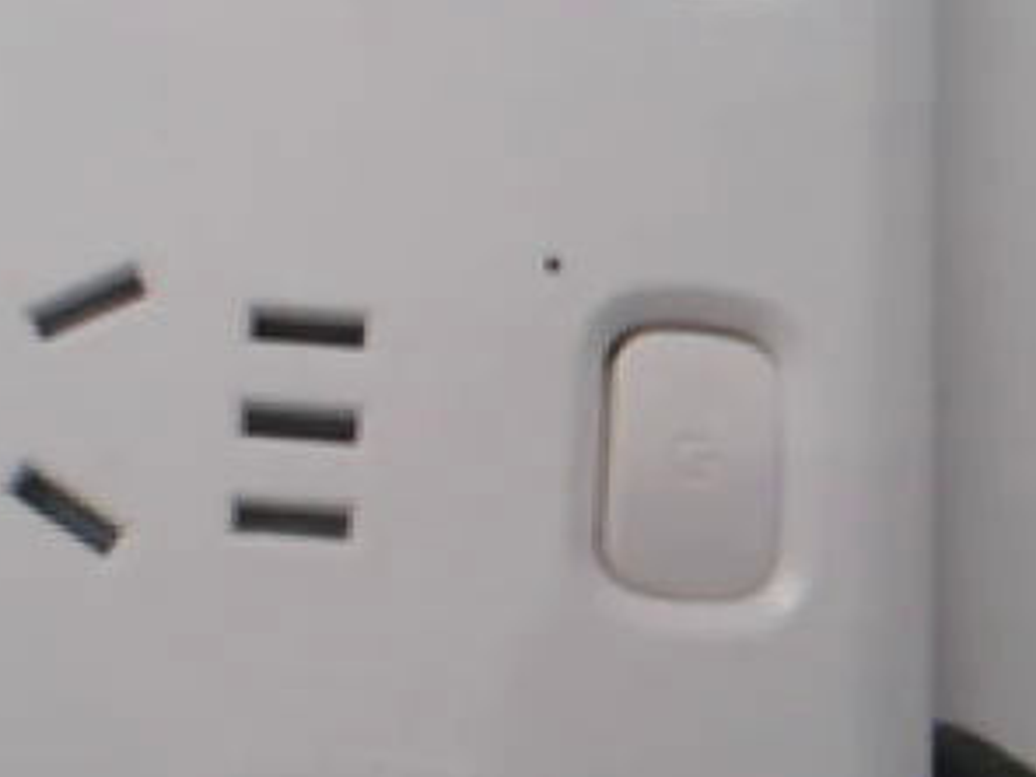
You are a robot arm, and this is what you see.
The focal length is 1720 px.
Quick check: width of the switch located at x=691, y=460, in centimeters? Around 1.1 cm
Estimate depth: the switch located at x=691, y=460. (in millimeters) Around 109 mm
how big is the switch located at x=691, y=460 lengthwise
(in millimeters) Around 17 mm
